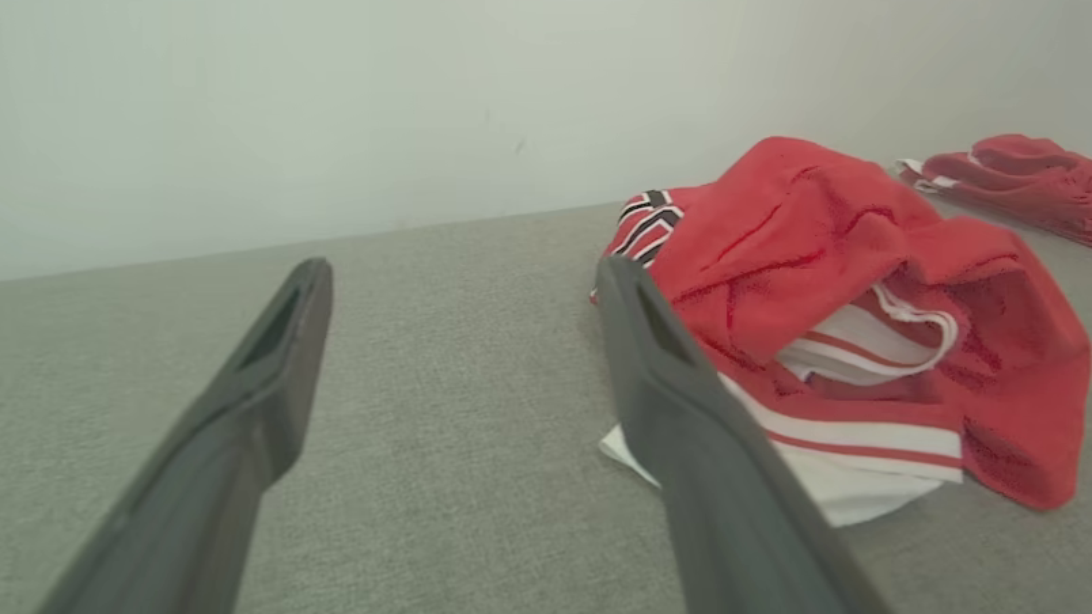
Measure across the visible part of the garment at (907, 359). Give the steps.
Actual size ≈ 17.7 cm
Edges: (735, 164), (1039, 510)
Size in pixels = √((1039 − 735)² + (510 − 164)²) = 461 px
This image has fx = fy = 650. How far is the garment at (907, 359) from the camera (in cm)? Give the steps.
Distance = focal length × actual size ÷ size in pixels = 650 × 17.7 ÷ 461 = 25.0 cm
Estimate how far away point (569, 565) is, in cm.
22.2
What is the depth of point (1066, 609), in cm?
21.1
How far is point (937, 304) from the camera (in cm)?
22.5
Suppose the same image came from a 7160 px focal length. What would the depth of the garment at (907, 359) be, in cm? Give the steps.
Distance = focal length × actual size ÷ size in pixels = 7160 × 17.7 ÷ 461 = 274.9 cm
